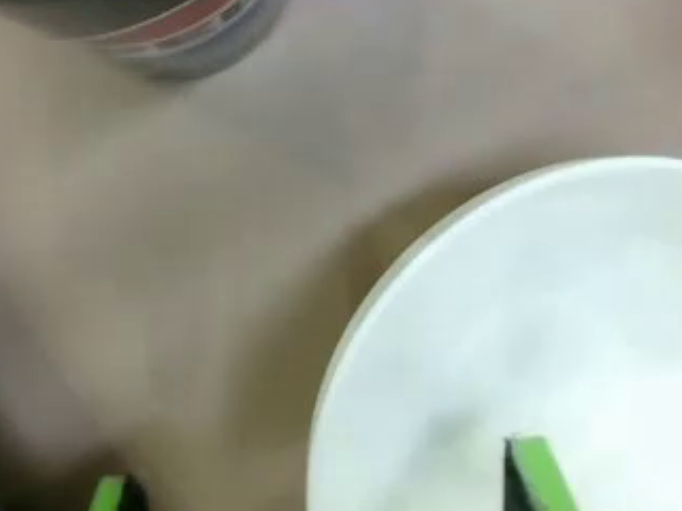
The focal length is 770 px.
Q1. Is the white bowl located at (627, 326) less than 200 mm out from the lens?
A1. yep

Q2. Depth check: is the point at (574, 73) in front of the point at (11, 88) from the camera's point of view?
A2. nope

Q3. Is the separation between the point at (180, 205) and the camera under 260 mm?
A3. yep

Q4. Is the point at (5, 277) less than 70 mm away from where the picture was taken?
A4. nope

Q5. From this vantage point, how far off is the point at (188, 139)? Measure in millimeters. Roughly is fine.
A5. 159 mm

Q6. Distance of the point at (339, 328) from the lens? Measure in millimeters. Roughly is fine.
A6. 174 mm

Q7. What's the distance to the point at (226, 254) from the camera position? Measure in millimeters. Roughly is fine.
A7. 165 mm

